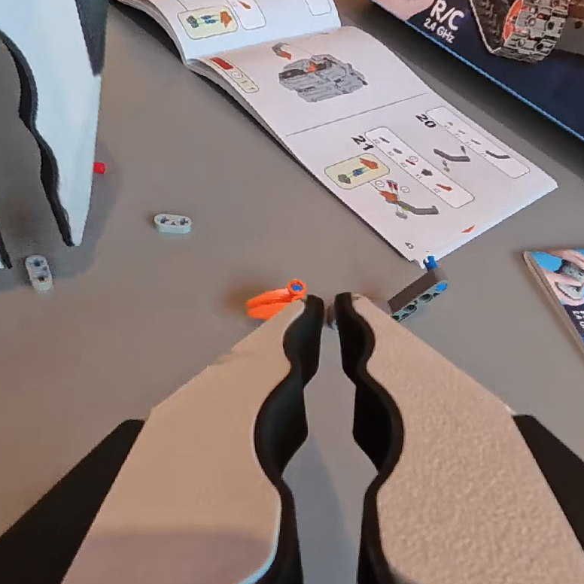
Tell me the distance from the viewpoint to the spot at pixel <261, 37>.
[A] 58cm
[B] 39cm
[B]
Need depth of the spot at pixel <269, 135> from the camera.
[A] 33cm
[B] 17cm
[A]
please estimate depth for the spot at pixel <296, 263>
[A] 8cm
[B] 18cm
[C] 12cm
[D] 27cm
[D]
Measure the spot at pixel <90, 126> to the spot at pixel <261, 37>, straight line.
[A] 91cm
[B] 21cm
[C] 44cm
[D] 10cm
[B]
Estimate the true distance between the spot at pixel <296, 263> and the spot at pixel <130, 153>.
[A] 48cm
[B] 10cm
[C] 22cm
[B]
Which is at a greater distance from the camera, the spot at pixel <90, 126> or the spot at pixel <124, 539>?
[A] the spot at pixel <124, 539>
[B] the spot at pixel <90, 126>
[B]
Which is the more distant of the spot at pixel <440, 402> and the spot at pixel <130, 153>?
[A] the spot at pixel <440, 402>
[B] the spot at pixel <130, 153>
[B]
